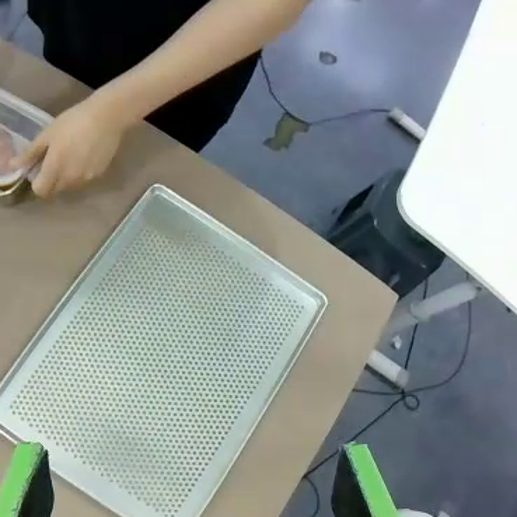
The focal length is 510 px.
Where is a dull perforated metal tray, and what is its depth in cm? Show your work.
Location: (154, 369)
Edge pixels: (75, 485), (243, 238)
Size in the image = √((243 − 75)² + (485 − 238)²) = 299 px
Actual size ≈ 40.9 cm
Depth = focal length × actual size / size in the image = 510 × 40.9 / 299 = 69.8 cm
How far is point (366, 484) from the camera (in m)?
0.109
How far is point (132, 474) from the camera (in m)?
0.628
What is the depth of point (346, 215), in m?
1.738
